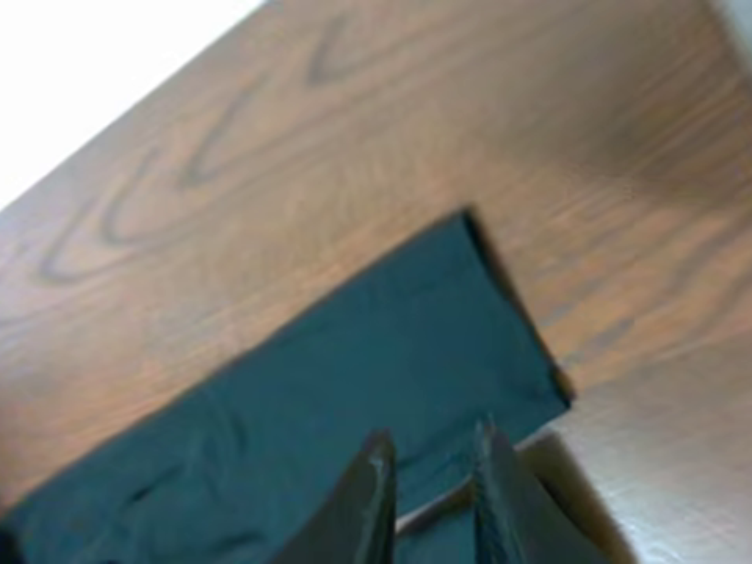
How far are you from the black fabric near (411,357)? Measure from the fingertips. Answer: about 20 cm
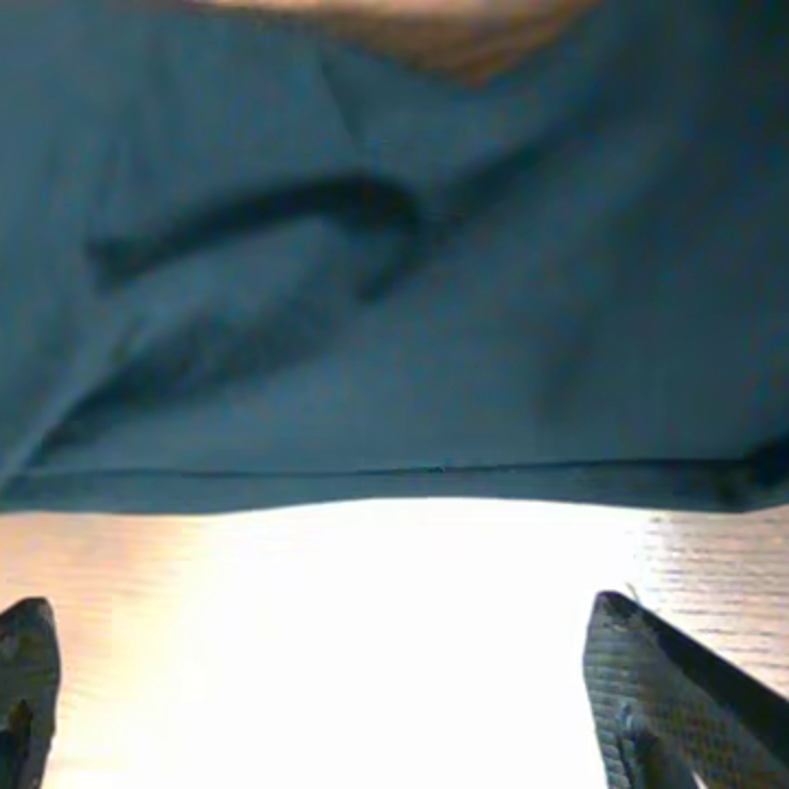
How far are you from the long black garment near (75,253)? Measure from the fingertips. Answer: about 20 cm
